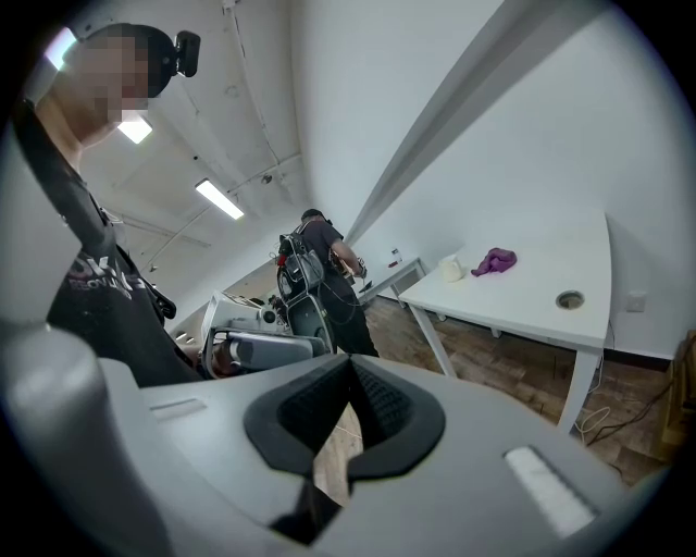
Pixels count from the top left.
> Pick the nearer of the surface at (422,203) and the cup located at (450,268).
The cup located at (450,268).
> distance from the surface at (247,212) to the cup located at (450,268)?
Around 3.93m.
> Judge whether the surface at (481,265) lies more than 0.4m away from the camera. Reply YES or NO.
YES.
